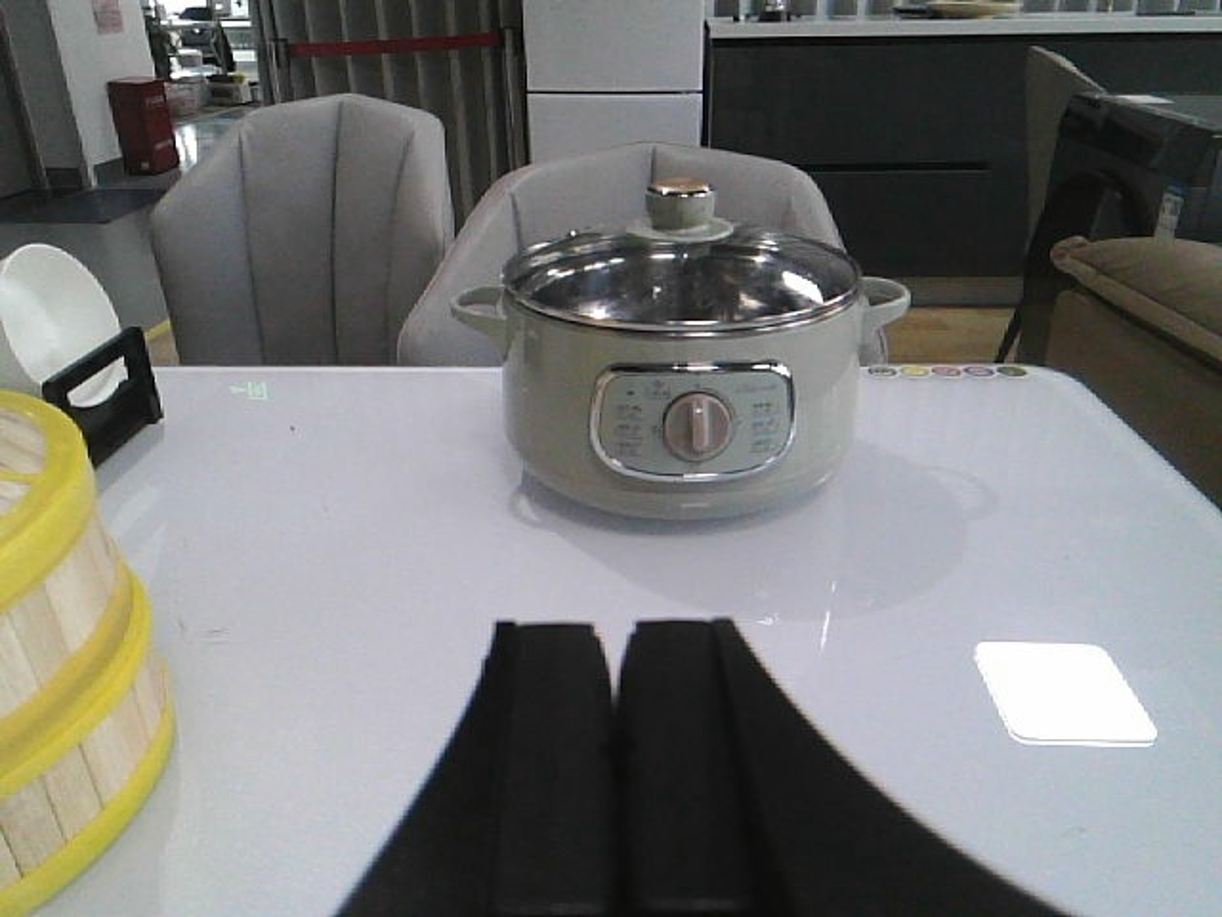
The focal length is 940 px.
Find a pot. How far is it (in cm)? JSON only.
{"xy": [680, 358], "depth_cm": 53.4}
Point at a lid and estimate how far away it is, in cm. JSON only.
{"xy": [575, 291], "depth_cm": 64.7}
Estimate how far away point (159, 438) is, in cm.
73.8
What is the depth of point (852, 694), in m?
0.46
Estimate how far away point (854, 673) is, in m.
0.47
